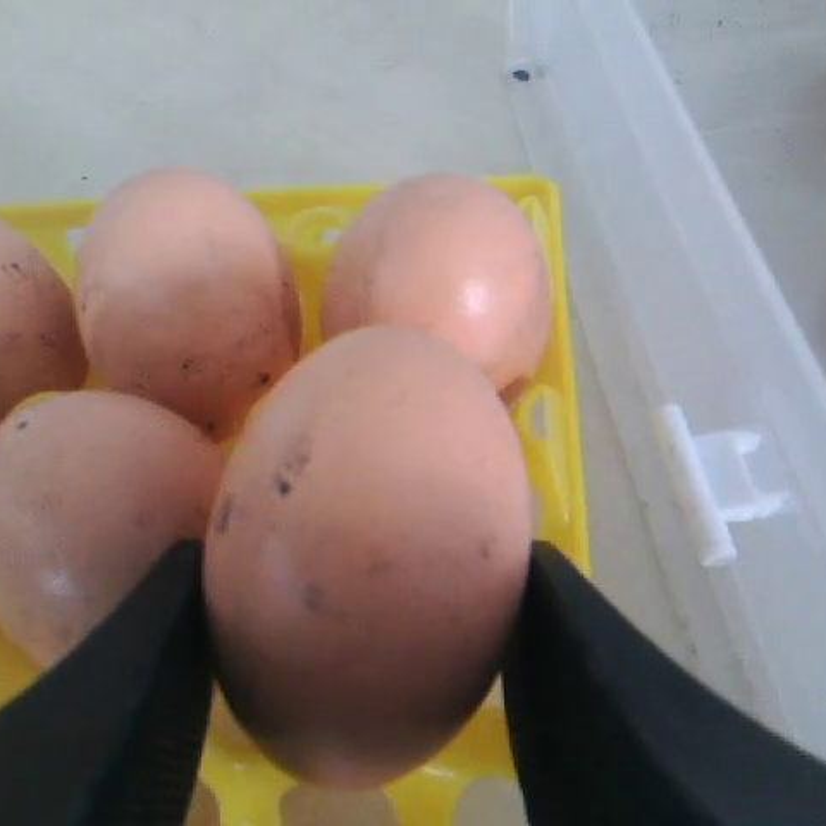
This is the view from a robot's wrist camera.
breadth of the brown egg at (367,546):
36 millimeters
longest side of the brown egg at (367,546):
54 millimeters
